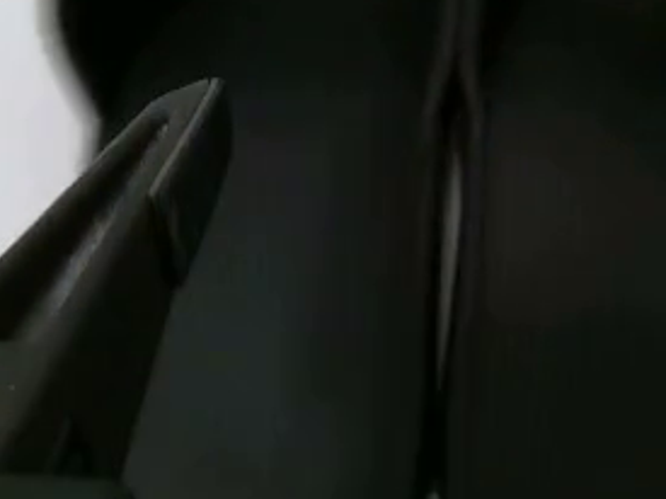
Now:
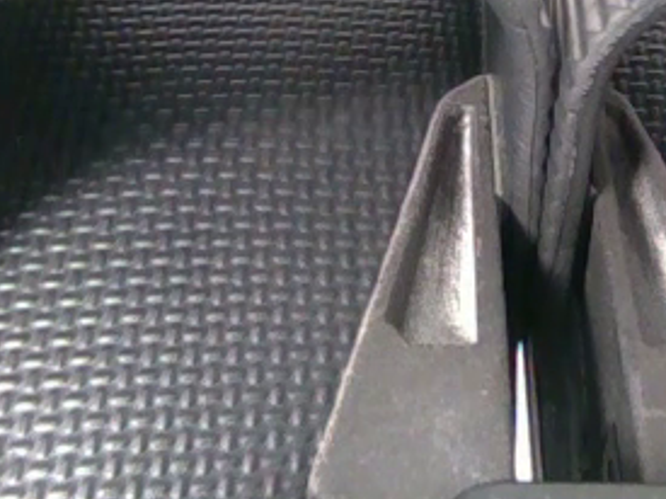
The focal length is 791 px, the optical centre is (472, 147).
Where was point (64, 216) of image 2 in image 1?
out of view
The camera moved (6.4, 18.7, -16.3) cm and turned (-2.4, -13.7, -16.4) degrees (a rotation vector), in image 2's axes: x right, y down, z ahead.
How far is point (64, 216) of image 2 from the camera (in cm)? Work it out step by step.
In image 1: out of view, so can't triangulate
Depth by eye ~ 15.7 cm
